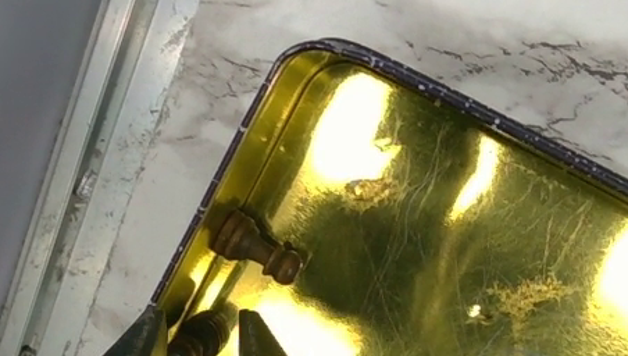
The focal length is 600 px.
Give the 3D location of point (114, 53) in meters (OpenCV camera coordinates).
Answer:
(-0.078, -0.049, 0.233)

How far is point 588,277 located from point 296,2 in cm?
12.1

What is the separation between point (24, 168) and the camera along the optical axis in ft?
0.787

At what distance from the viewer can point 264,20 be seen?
7.87 inches

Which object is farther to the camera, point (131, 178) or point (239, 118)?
point (131, 178)

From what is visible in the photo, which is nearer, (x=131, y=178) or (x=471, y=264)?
(x=471, y=264)

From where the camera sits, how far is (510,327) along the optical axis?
0.190 meters

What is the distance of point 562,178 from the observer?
0.187 meters

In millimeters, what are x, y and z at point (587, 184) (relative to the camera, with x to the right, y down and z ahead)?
(78, 3, 186)

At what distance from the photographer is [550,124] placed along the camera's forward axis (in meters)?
0.188

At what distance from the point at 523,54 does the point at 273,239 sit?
3.63 inches

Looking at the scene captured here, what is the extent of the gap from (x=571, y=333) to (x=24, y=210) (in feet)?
0.703

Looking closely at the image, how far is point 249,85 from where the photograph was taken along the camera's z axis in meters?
0.202

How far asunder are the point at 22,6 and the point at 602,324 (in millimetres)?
215

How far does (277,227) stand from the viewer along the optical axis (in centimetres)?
20.2

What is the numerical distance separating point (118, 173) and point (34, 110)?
43 mm

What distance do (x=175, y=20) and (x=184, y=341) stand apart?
0.378 ft

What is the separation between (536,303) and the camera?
189mm

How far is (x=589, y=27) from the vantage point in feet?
0.608

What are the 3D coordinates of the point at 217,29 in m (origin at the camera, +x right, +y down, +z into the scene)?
(-0.032, -0.049, 0.203)

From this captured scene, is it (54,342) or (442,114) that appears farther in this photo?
(54,342)
